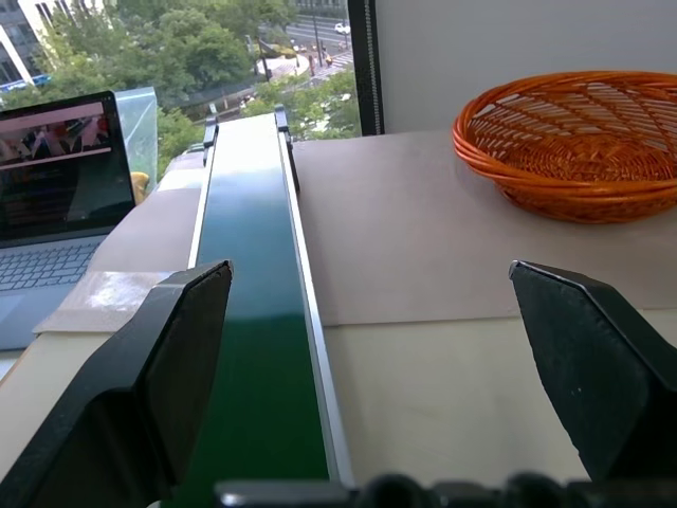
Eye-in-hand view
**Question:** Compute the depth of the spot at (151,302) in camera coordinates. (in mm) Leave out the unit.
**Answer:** 74

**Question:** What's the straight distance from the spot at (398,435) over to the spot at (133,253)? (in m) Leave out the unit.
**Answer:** 0.293

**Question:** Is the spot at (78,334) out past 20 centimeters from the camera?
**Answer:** yep

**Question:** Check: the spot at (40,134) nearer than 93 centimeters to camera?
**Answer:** yep

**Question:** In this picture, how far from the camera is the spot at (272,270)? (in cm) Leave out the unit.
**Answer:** 25.4

